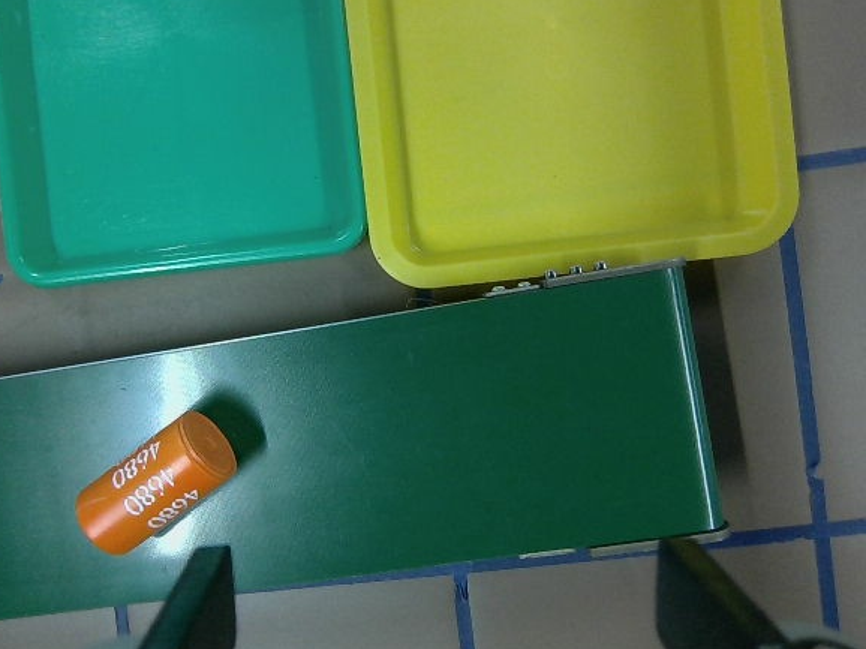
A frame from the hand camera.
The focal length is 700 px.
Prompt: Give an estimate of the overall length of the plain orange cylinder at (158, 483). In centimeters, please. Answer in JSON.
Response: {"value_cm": 9.8}

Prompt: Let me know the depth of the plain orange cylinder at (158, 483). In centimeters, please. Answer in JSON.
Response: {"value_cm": 39.8}

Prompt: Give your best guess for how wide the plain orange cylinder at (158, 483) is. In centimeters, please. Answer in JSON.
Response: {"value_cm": 4.8}

